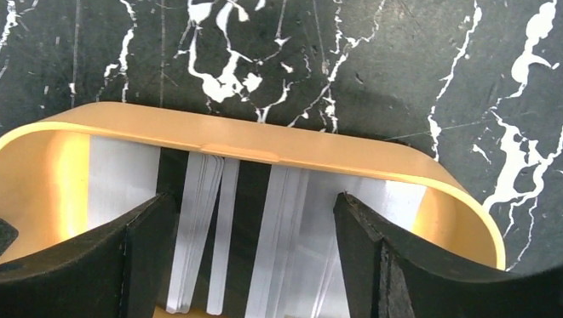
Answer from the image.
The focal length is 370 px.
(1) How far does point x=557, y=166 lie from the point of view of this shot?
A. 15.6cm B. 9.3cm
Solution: A.
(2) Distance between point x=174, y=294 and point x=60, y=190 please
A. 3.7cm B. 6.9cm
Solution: B.
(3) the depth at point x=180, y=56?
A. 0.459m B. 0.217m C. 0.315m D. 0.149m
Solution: D.
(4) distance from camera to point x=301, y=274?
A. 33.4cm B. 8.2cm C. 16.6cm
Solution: C.
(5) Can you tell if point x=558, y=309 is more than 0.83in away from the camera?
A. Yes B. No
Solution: A.
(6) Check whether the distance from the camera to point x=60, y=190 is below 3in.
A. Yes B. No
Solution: B.
